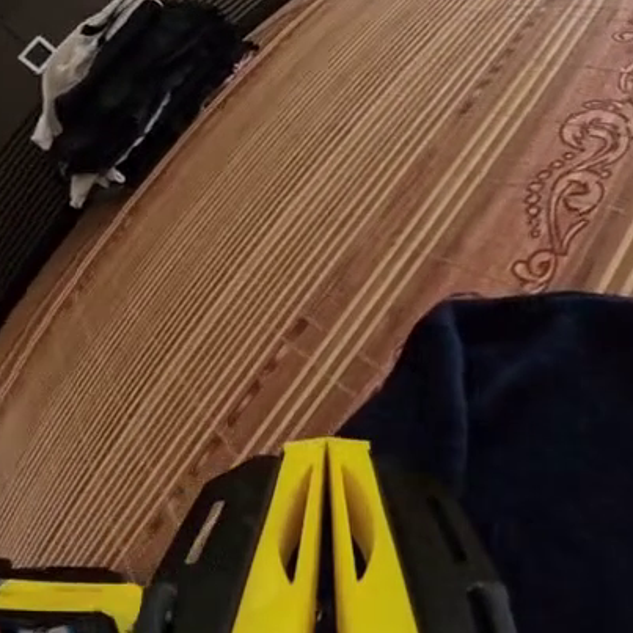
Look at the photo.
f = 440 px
Q: camera to the point at (335, 32) distance pls
A rough figure will do. Spell it out.
A: seventy-five centimetres
Q: What's the z-distance of the point at (512, 80) from the camera? A rough figure will do. Spell it out.
A: forty centimetres
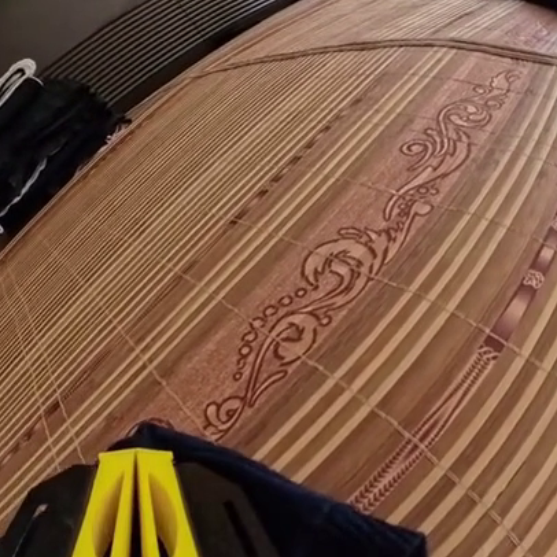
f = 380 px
Q: camera to the point at (146, 233) distance pls
A rough figure will do. Spell it out.
A: fifty centimetres
Q: What's the z-distance of the point at (354, 258) from the camera? A rough figure will do. Spell it out.
A: thirty-two centimetres
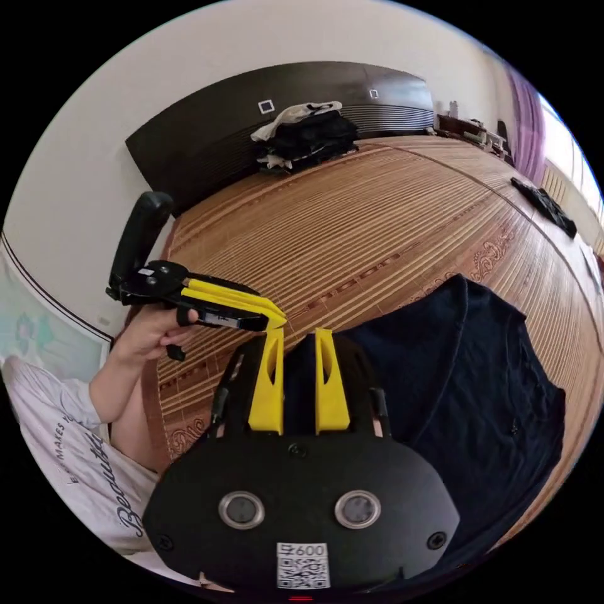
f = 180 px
Q: camera to the point at (380, 187) distance pls
A rough figure will do. Spell it out.
A: fifty-one centimetres
Q: What's the z-distance of the point at (241, 173) from the camera? A rough figure will do. Spell it out.
A: one hundred one centimetres
